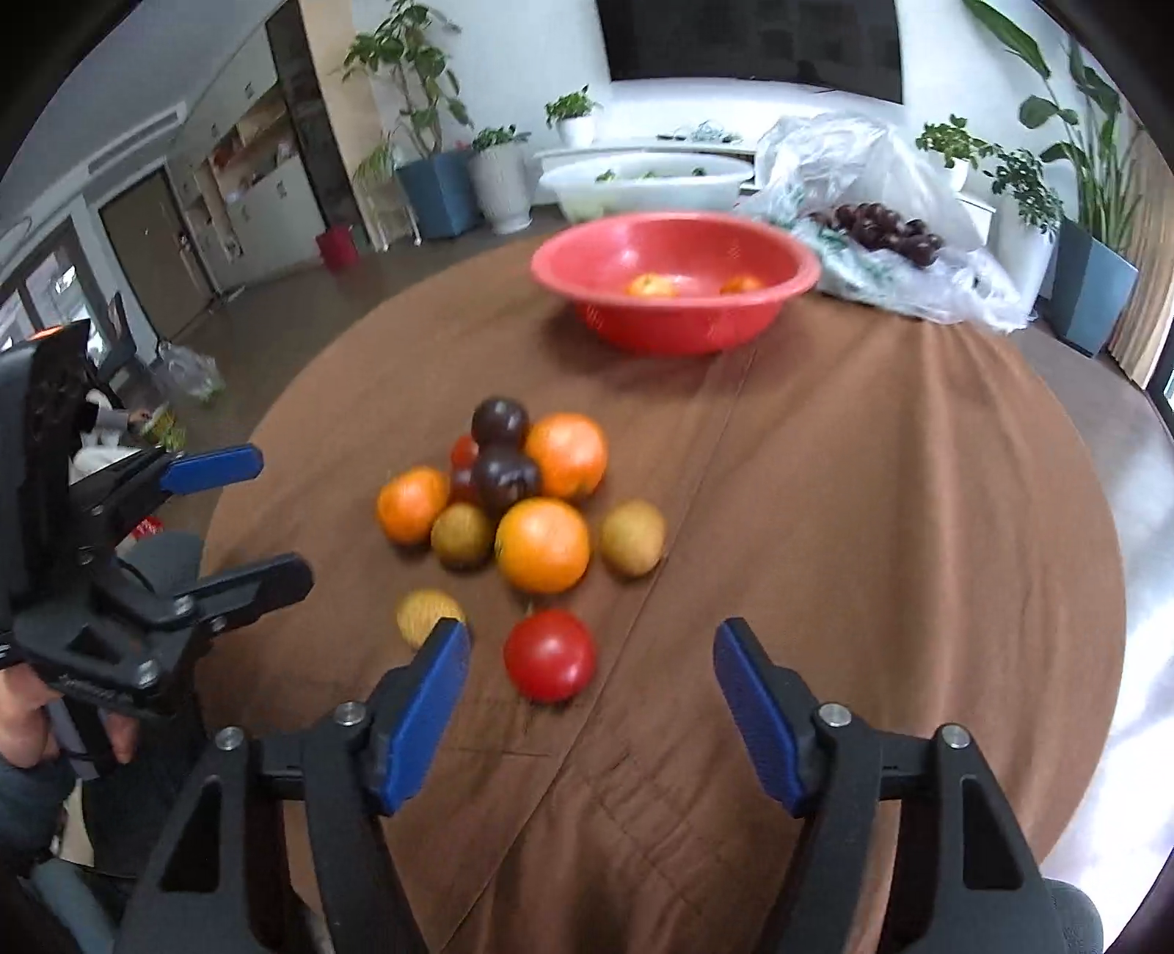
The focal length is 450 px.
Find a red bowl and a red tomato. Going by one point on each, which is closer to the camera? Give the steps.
Red bowl: at (588, 263), depth ≈ 31.4 cm
Red tomato: at (548, 650), depth ≈ 14.0 cm
Compare the depths: 14.0 < 31.4
Closer: red tomato
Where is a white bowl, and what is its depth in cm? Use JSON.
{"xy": [585, 200], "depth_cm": 35.4}
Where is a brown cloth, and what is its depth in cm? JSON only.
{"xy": [870, 485], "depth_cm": 18.7}
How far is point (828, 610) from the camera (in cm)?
15.5
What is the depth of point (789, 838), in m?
0.106
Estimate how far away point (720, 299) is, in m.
0.203
